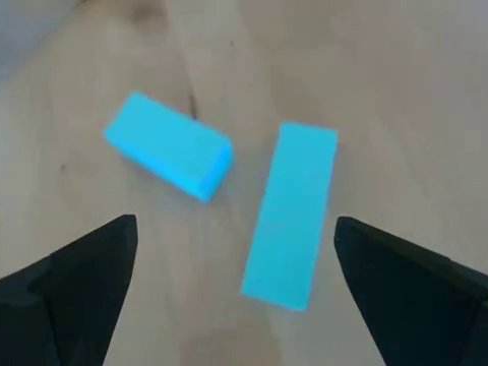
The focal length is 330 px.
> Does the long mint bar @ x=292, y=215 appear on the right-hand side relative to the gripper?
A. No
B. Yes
B.
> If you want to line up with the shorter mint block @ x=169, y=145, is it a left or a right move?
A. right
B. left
B.
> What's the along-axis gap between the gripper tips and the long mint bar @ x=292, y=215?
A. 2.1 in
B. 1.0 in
A.
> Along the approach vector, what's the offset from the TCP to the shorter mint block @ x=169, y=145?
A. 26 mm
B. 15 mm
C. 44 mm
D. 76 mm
D.
